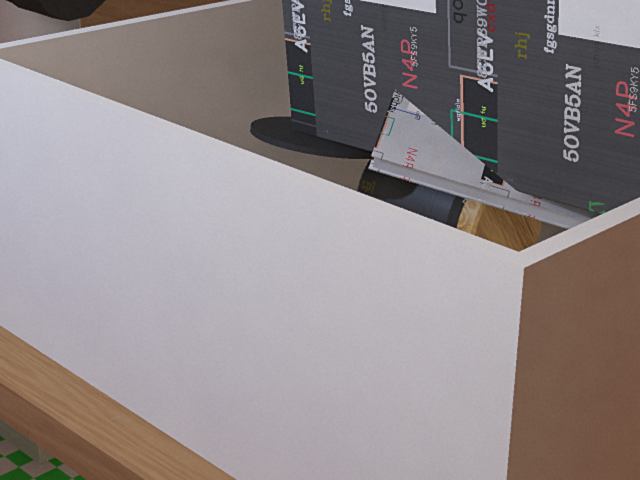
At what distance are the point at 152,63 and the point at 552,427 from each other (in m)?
0.41

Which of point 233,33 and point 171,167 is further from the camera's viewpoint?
point 233,33

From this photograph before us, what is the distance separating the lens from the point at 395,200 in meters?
0.79

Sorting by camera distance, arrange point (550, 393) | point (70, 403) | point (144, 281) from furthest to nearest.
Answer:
point (70, 403) > point (144, 281) > point (550, 393)

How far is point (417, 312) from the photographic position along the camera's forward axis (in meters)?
0.47

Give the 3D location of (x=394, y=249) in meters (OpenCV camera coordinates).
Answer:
(0.029, 0.004, 0.471)

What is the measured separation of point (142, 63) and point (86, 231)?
0.555 ft

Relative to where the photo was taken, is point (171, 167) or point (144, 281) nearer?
point (171, 167)

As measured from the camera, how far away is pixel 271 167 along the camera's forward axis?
0.52 metres

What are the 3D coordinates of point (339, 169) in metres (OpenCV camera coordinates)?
(0.015, -0.054, 0.930)

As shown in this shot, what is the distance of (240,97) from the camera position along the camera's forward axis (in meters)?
0.84

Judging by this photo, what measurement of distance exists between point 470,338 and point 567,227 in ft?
0.83

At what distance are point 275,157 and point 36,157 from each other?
25.3 centimetres

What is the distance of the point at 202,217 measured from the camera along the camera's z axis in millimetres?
559

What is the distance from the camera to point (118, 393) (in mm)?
662

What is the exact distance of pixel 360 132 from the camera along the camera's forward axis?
2.461 ft

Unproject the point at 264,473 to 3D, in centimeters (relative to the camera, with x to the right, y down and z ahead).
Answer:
(-2.7, 11.2, 57.9)

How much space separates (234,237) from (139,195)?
7.2cm

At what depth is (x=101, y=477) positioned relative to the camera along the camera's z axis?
63.4cm

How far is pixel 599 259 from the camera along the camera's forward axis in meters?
0.46

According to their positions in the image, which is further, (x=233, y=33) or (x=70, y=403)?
(x=233, y=33)

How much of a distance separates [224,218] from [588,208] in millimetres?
217

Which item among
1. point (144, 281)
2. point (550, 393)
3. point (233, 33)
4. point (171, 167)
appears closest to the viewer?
point (550, 393)
